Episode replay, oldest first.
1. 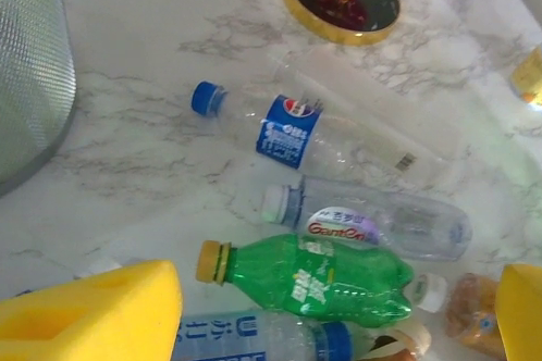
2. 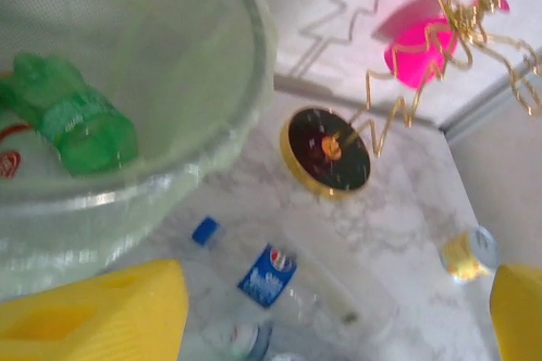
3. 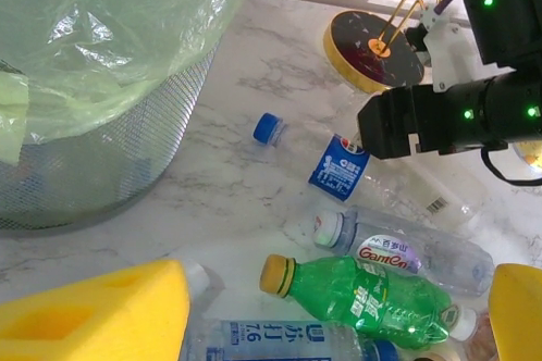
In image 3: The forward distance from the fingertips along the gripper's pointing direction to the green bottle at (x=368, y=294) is 16.5 cm.
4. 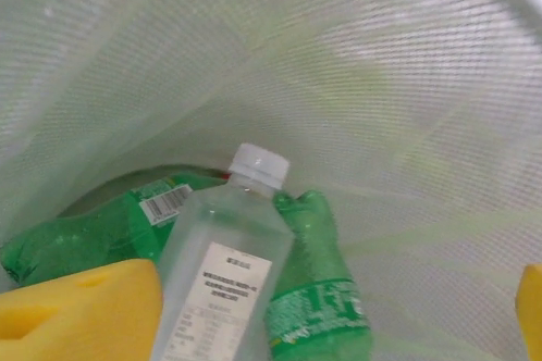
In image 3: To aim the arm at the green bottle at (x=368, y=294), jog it 2.2 cm right and 18.8 cm down.
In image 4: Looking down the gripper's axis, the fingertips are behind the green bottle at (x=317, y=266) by 11.7 cm.
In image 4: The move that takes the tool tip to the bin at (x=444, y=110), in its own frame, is 4.3 cm right, 0.1 cm up and 9.5 cm forward.
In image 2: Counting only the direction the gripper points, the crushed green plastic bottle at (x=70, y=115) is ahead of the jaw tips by 23.1 cm.
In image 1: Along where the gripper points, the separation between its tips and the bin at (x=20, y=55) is 17.1 cm.
